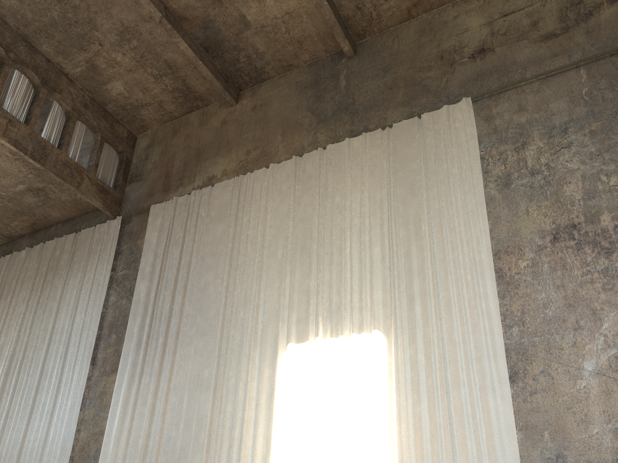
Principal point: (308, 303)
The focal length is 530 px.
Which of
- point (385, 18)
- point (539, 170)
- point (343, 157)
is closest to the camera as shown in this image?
point (539, 170)

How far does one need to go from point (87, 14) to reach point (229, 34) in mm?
3072

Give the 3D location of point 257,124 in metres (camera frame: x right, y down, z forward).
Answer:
(-1.21, -4.20, 12.47)

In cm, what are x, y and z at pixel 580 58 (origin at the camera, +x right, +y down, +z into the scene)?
(459, -413, 895)

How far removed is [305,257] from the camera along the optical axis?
32.5ft

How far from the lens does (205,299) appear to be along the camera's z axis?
1070 centimetres

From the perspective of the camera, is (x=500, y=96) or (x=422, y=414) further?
(x=500, y=96)

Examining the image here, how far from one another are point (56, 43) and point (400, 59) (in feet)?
25.7

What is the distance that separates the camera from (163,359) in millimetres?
10657

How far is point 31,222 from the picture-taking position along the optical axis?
49.3ft

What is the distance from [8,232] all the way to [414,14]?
1251 centimetres

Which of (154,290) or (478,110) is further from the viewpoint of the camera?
(154,290)

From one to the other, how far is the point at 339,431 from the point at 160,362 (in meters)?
4.29

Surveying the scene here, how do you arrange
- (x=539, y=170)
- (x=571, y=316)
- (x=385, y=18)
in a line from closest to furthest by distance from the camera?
1. (x=571, y=316)
2. (x=539, y=170)
3. (x=385, y=18)

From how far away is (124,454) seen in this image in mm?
10034

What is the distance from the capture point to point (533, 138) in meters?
8.77

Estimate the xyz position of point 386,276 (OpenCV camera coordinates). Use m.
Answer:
(1.30, -0.45, 8.89)

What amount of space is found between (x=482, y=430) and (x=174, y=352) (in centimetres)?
607

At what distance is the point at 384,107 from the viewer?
1070 centimetres

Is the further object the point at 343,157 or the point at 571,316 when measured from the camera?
the point at 343,157

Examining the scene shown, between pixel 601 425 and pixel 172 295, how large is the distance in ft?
26.8

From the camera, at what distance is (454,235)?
8541 millimetres

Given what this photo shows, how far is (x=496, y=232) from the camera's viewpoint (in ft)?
27.6
